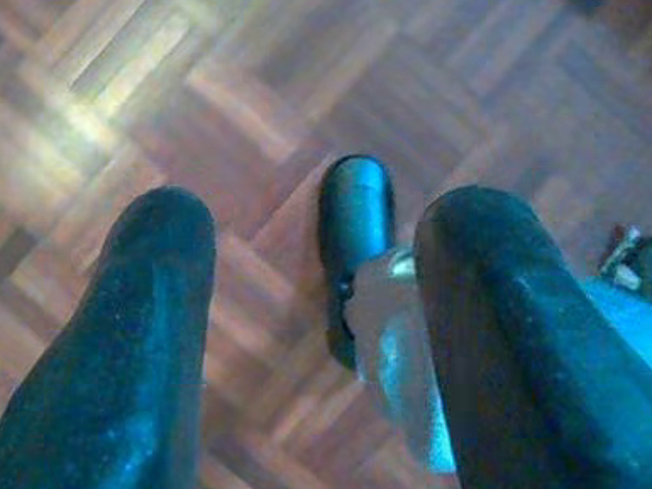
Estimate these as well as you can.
**Say how far the spot at (439, 340) is from the spot at (315, 246). [centimeters] Tell me briefly.**
Best guess: 56 cm.

**For this image, is the camera closer to the spot at (493, 354) or not, when compared with the spot at (366, 203)? (yes/no)**
yes

**Tell me the distance between the spot at (144, 95) and the spot at (366, 203). [centimeters] Tell me briefly.**
23 cm or so.

**In this picture, how far from the camera is the spot at (439, 340)? [centimeters] Tell me briefly.**
The camera is 10 cm from the spot at (439, 340).

**Along the viewing direction, how far away is the spot at (315, 246)? [centimeters] Tell me briefly.**
Estimated at 66 cm.

**Check whether the distance from the camera to the spot at (144, 95) exceeds 30 cm. (yes/no)**
yes

**What is the distance between the camera and the spot at (527, 2)? [centimeters] Tell me briefly.**
65 cm or so.

